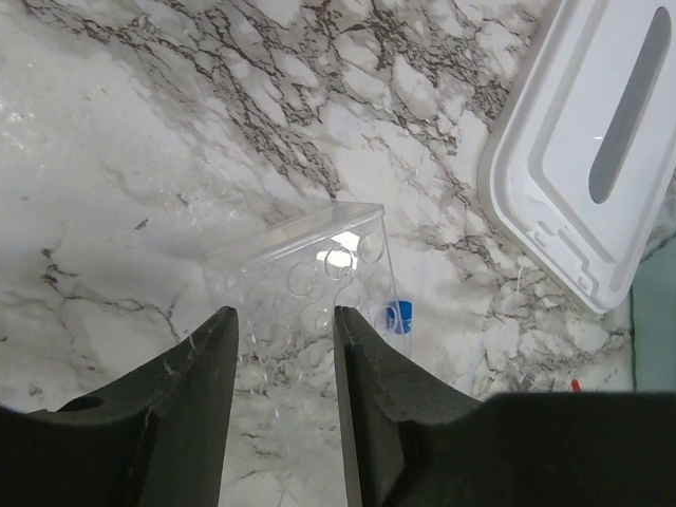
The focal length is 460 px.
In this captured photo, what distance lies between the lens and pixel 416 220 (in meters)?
0.269

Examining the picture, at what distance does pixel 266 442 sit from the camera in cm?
22.8

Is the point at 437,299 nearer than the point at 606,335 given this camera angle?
Yes

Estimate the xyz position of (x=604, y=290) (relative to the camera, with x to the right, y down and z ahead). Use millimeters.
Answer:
(213, 30, 377)

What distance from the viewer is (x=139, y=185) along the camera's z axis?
0.178m

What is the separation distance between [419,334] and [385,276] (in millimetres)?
49

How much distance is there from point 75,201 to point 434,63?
201 millimetres

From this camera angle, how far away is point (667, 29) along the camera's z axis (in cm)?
38.5

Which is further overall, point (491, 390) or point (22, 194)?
point (491, 390)

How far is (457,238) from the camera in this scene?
292 millimetres

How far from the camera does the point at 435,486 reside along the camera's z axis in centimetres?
5.2

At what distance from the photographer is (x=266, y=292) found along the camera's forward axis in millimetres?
217

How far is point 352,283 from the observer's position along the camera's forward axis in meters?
0.246

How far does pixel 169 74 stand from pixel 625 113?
13.49 inches

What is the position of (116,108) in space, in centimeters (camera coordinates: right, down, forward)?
(-8.5, -5.6, 17.0)

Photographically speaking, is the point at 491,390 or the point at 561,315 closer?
the point at 491,390

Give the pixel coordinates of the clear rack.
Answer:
[306, 265]

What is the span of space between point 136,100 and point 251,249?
0.079 m
